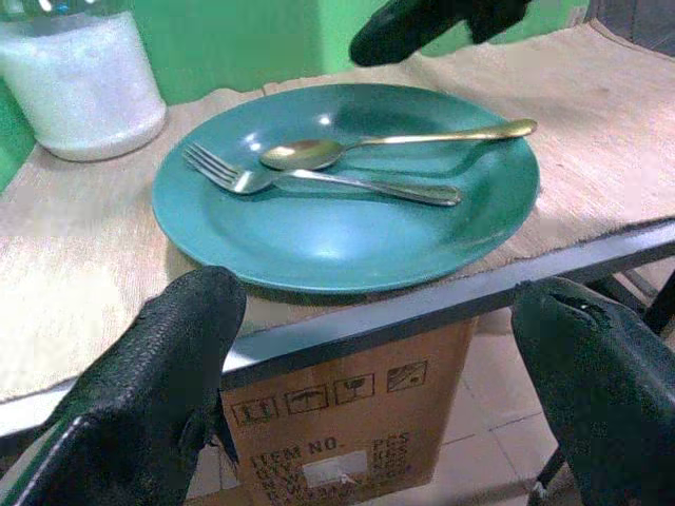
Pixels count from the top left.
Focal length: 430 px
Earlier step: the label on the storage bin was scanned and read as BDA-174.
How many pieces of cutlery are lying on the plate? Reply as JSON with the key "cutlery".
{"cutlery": 2}
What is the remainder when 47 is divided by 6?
The remainder is 5.
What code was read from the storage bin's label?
The storage bin's label was read as BDA-174.
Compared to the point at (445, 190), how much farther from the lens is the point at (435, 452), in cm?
44.3 cm
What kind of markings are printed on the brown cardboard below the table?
It has dark printed lettering and a row of handling symbols, including an umbrella and a glass.
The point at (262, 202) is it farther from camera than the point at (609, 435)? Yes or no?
Yes
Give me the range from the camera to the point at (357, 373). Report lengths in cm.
47.3 cm
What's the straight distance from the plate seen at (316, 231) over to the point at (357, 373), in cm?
26.0 cm
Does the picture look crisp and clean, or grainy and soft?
The picture looks grainy and soft.
